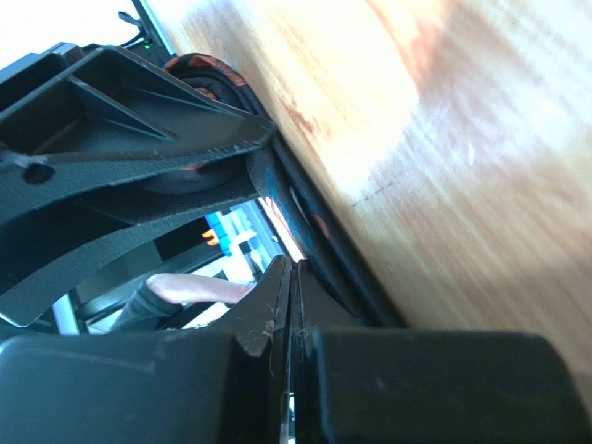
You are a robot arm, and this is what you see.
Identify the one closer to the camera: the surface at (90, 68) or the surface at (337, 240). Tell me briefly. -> The surface at (337, 240) is closer to the camera.
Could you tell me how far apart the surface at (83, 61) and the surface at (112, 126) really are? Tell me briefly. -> Around 29 millimeters, point to point.
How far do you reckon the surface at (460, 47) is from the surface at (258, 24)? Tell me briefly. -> Approximately 82 millimeters.
